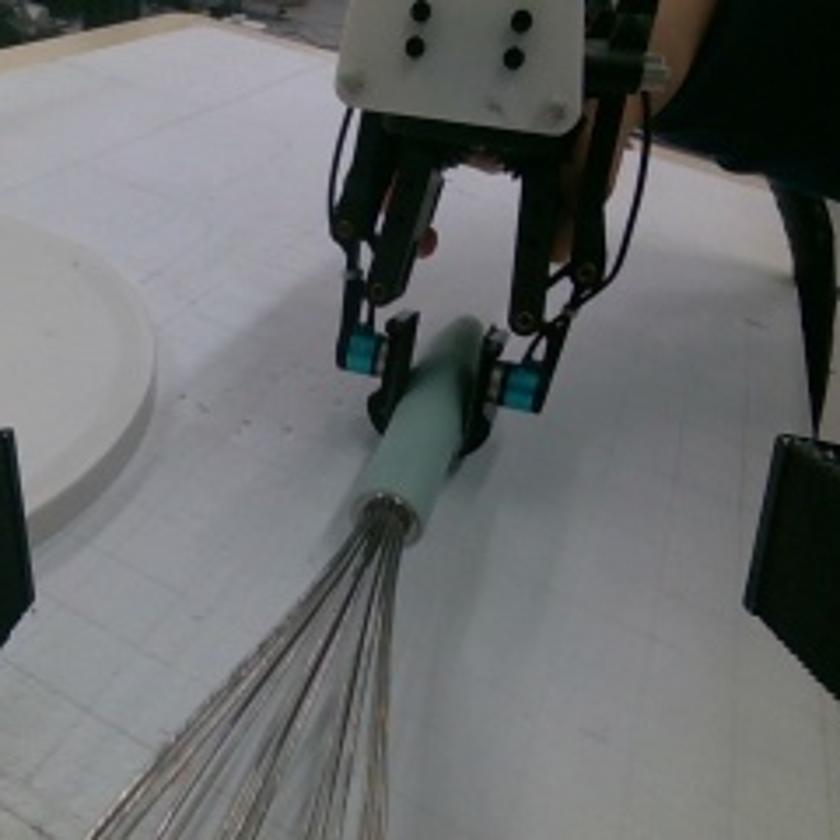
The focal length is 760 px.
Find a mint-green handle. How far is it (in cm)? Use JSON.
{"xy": [407, 470], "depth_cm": 21.9}
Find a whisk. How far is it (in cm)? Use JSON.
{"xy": [271, 764], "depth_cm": 17.0}
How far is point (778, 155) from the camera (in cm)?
28.9
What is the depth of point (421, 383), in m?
0.255
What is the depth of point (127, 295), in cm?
29.6
